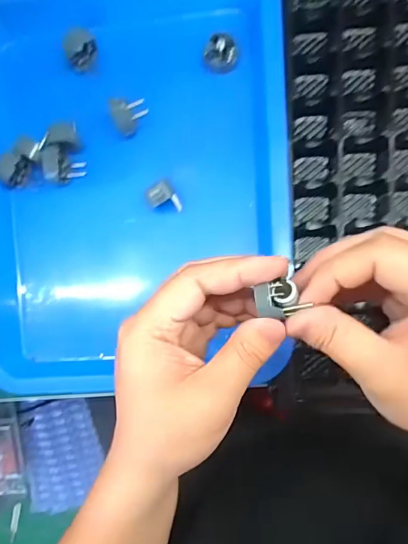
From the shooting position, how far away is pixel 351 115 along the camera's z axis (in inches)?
14.43

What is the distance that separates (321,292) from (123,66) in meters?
0.290

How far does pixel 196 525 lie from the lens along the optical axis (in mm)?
298

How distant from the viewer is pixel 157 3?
0.388 meters

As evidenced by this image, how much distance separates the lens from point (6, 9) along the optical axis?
0.380 metres

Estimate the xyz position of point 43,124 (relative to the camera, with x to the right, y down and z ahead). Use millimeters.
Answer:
(-137, -120, 388)

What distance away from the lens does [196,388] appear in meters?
0.208

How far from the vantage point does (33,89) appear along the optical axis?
0.391 metres

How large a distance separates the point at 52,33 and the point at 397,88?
0.280m

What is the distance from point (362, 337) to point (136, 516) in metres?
0.174

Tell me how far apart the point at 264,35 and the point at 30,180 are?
0.224 meters

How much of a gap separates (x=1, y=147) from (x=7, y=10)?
104 millimetres

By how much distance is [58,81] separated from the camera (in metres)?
0.396

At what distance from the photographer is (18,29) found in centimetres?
38.3

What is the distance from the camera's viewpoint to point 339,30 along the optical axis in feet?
1.182

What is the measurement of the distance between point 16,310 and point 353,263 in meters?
0.298

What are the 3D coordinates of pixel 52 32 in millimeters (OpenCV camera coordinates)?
(-125, -191, 389)

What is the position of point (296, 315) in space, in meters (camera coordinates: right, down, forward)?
(0.049, 0.025, 0.217)
